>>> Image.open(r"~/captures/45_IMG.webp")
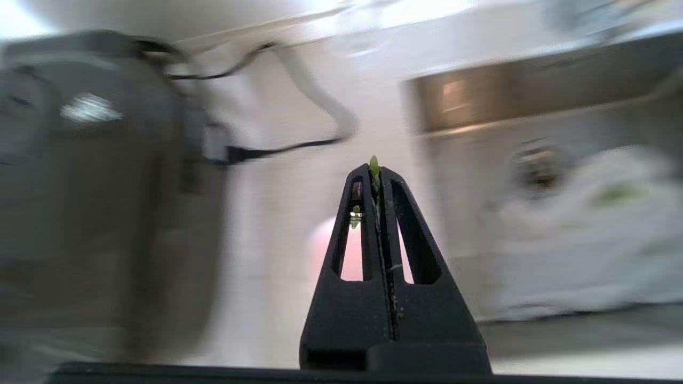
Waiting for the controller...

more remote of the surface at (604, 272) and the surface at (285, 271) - the surface at (604, 272)
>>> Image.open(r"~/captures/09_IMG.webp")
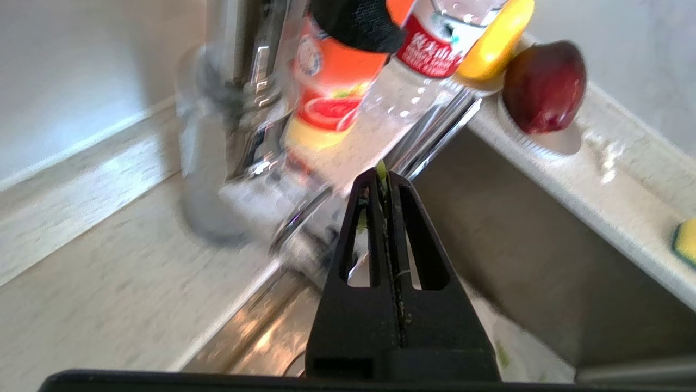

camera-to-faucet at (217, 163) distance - 17 cm
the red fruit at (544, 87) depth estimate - 35 cm
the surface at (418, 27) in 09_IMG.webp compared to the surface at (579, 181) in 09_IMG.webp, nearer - the surface at (418, 27) in 09_IMG.webp
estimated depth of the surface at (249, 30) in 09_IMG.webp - 12 cm
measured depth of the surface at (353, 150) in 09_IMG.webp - 30 cm
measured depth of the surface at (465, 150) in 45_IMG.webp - 69 cm
